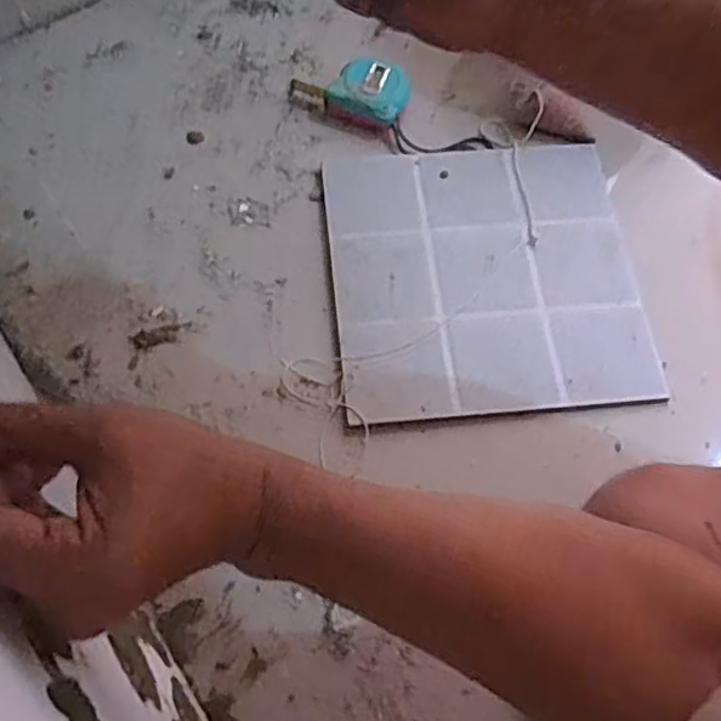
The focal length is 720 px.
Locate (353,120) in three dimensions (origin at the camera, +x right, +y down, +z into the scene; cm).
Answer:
(-0.6, -22.2, 66.9)

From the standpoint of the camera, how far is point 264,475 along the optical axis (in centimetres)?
30.9

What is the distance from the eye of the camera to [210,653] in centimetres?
47.6

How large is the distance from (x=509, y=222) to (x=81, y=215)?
36.8cm

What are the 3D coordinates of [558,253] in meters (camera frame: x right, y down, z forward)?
(0.167, -0.091, 0.610)

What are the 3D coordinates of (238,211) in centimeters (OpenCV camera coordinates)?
(-10.6, -12.9, 63.0)

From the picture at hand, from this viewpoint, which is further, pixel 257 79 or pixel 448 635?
pixel 257 79

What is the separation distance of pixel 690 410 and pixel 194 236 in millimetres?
427

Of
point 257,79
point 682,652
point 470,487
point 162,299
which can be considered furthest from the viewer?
point 257,79

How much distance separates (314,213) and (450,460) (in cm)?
24.6

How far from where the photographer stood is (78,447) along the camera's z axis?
0.281 meters

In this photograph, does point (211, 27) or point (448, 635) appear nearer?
point (448, 635)

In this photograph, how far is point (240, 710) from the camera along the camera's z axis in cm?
46.5

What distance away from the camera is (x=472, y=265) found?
0.605 m

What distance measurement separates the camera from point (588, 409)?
21.87 inches

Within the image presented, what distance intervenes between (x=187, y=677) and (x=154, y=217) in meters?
0.369

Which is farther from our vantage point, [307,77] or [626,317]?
[307,77]

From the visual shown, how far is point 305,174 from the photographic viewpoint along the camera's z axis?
2.131ft

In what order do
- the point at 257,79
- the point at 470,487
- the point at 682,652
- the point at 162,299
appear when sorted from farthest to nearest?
the point at 257,79 > the point at 162,299 > the point at 470,487 > the point at 682,652

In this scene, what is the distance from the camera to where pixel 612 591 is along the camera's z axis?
31.3cm

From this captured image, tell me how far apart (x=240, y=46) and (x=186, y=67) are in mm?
58

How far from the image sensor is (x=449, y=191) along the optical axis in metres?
0.633

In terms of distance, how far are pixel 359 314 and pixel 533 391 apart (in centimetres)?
14.8
